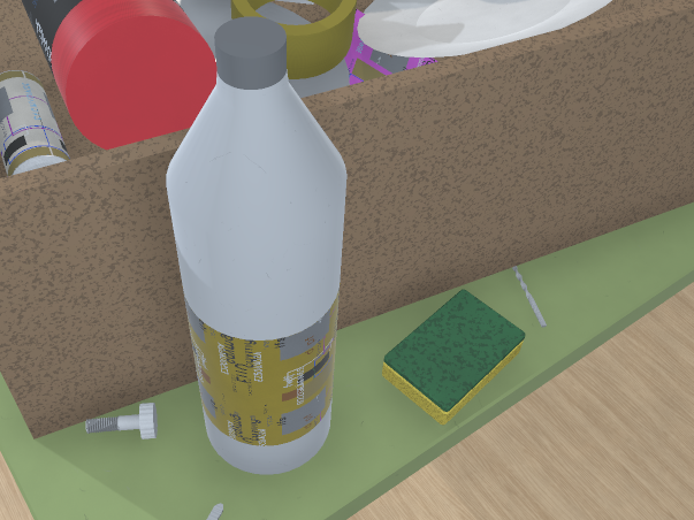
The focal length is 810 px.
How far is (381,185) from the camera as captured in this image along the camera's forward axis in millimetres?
522

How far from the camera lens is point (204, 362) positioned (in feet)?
1.53

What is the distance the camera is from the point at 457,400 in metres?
0.56

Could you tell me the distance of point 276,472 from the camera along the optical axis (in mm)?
541

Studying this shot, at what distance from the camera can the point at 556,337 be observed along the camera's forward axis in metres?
0.63

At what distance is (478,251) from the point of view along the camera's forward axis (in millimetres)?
631

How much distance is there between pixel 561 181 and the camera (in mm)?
612

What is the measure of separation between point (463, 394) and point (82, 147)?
417 millimetres

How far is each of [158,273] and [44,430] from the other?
156mm

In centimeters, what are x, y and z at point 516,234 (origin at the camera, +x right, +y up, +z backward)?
(13.1, 2.0, -63.8)

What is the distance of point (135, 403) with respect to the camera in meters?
0.57

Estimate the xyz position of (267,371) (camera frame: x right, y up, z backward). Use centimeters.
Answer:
(-4.4, -6.1, -44.8)

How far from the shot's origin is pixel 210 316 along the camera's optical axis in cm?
42.2

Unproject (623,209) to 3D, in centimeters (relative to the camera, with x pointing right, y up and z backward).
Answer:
(22.9, 4.2, -68.7)
